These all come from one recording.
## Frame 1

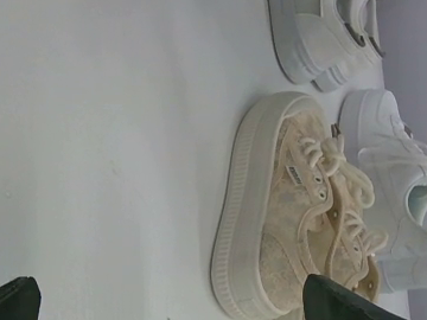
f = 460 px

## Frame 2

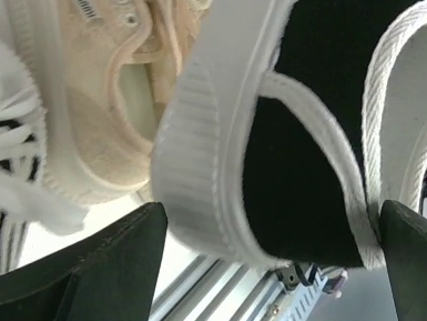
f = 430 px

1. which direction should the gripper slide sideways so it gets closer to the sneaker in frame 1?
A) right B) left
A
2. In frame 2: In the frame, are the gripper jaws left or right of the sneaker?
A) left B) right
A
